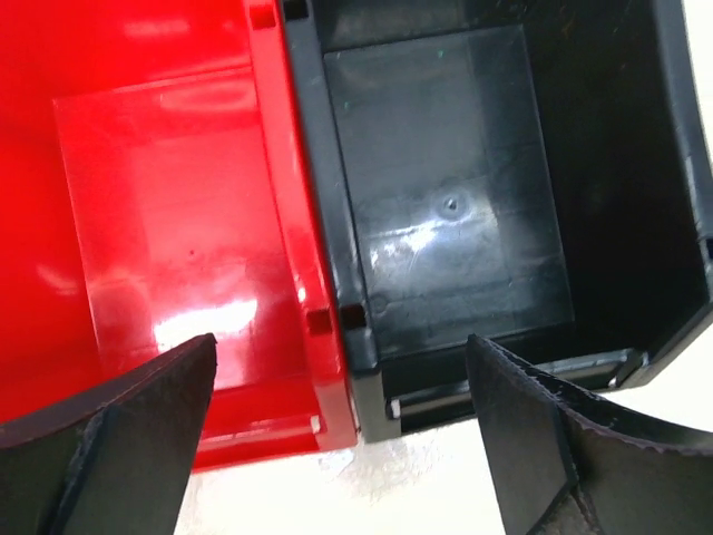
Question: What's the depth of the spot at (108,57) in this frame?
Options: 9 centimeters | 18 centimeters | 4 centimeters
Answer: 18 centimeters

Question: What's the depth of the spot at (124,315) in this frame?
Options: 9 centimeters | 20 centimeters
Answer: 20 centimeters

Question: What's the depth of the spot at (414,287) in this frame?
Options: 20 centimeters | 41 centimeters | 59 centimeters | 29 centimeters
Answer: 20 centimeters

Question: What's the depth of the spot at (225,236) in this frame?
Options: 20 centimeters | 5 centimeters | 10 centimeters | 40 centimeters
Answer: 20 centimeters

